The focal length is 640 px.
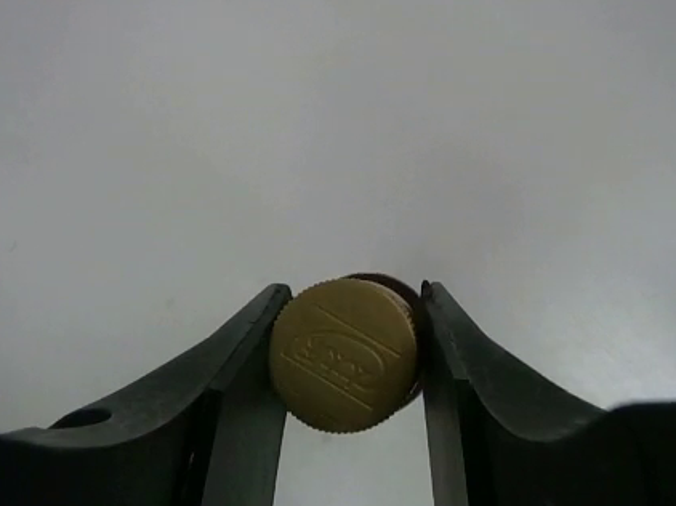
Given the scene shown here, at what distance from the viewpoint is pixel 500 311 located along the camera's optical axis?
1.163 ft

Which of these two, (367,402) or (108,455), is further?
(367,402)

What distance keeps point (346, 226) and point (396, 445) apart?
127 mm

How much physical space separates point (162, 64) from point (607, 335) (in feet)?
1.080

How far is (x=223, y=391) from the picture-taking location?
0.087m

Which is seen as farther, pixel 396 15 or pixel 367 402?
pixel 396 15

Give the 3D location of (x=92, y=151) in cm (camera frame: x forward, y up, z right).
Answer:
(41.5, 6.6, -15.8)

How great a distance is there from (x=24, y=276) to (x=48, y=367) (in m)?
0.060

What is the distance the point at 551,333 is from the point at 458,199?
9.4 centimetres

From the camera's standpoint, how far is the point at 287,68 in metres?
0.416

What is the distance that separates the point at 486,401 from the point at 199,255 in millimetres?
324

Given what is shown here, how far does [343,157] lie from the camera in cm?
39.3

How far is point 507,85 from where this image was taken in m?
0.393

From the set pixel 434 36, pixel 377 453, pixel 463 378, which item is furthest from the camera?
pixel 434 36

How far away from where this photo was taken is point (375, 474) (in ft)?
1.113

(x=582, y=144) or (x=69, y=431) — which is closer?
(x=69, y=431)

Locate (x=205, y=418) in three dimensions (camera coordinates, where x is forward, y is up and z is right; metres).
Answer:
(0.081, -0.020, -0.016)

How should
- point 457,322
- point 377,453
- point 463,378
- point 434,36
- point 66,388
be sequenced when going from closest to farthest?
point 463,378, point 457,322, point 377,453, point 66,388, point 434,36

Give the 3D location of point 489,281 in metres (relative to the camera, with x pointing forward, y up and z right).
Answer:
(0.360, -0.016, 0.087)

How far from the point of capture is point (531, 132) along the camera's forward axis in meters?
0.382

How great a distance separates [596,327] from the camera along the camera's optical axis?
0.345 m

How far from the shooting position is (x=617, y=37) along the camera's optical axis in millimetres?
393

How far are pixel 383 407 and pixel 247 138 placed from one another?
1.016 ft
